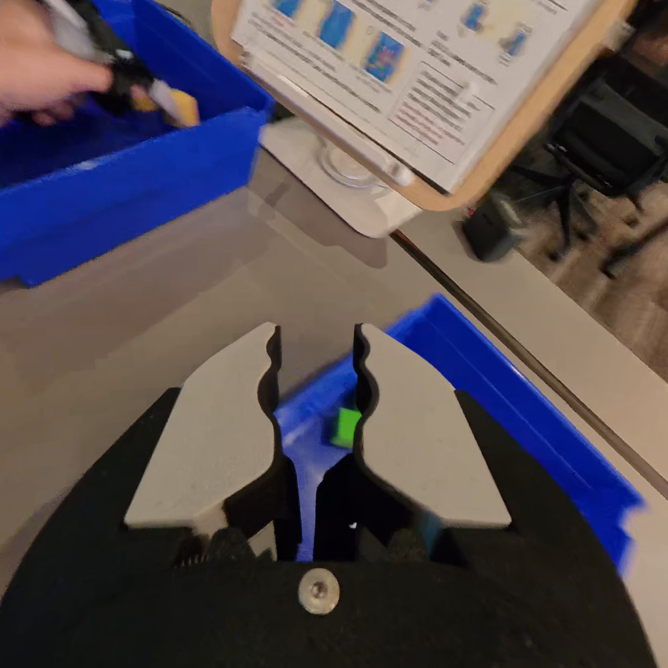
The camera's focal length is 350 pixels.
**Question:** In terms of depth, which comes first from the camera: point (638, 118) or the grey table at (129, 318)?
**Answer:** The grey table at (129, 318)

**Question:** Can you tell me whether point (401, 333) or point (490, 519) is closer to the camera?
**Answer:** Point (490, 519)

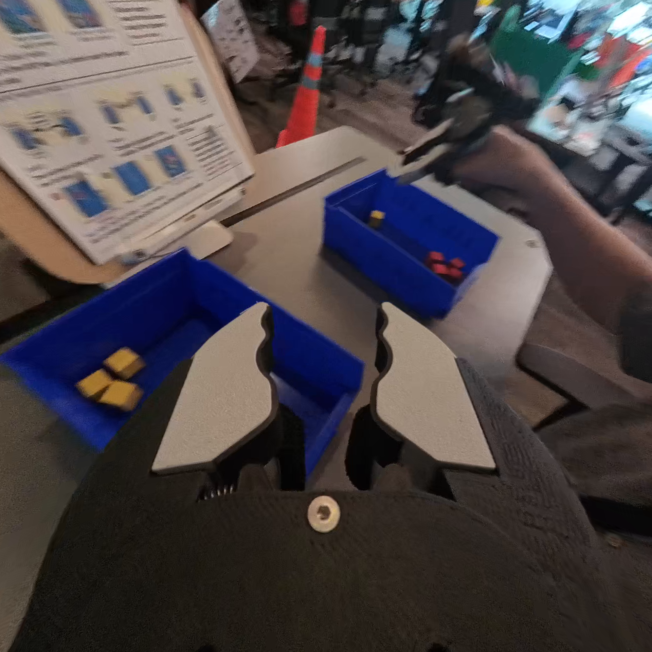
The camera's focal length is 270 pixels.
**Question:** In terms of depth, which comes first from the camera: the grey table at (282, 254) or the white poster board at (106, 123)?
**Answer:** The white poster board

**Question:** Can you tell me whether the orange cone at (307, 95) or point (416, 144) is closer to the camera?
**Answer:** Point (416, 144)

